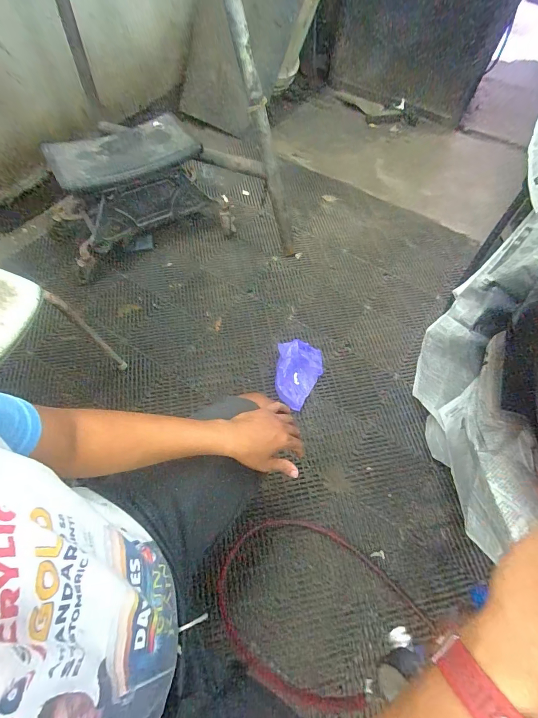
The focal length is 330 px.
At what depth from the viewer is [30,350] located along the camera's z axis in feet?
3.332

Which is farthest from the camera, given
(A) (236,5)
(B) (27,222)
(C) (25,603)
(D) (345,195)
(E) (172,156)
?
(D) (345,195)

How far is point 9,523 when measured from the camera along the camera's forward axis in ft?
0.797

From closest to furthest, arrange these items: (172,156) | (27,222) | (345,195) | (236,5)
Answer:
(236,5) < (172,156) < (27,222) < (345,195)

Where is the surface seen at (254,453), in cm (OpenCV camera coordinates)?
(-2.4, 15.4, 53.4)

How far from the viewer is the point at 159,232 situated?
1.236 metres

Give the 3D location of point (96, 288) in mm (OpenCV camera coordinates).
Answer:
(-613, -250, 1164)

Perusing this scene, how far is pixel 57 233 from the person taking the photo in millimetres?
1251

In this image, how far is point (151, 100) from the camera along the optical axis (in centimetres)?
158.4

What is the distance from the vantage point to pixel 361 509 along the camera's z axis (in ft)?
2.838

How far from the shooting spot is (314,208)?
1.433 m

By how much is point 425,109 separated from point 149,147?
165.1 centimetres

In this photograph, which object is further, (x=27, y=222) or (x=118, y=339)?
(x=27, y=222)

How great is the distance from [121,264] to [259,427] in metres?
0.914

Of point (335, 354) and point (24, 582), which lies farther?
point (335, 354)

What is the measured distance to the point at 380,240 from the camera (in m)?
1.378

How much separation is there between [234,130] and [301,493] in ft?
5.730

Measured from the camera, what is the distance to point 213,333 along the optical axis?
1.121m

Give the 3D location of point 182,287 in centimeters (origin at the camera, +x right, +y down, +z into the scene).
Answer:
(-31.4, -25.9, 119.1)

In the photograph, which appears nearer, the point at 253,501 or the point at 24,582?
the point at 24,582

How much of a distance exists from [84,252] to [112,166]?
30.6 cm

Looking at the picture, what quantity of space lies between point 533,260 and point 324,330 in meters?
0.621

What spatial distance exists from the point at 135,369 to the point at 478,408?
90.8 centimetres
